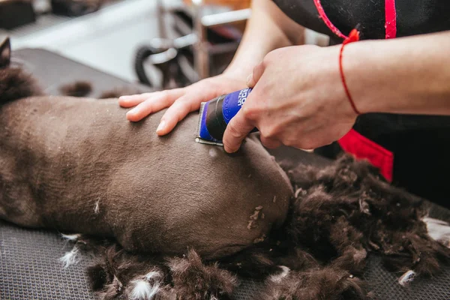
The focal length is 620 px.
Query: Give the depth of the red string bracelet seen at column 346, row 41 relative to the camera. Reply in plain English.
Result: The z-distance from the camera to the red string bracelet seen at column 346, row 41 is 43.8 cm.
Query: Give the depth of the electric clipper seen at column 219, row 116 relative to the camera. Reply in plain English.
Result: The z-distance from the camera to the electric clipper seen at column 219, row 116 is 49.4 cm.
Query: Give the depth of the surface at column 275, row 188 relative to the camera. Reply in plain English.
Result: The z-distance from the camera to the surface at column 275, row 188 is 51.4 cm.
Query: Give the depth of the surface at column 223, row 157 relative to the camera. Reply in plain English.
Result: The z-distance from the camera to the surface at column 223, row 157 is 50.1 cm.
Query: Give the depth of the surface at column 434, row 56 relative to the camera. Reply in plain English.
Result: The z-distance from the camera to the surface at column 434, row 56 is 39.8 cm.
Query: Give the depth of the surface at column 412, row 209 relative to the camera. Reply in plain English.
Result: The z-distance from the camera to the surface at column 412, row 209 is 54.9 cm.
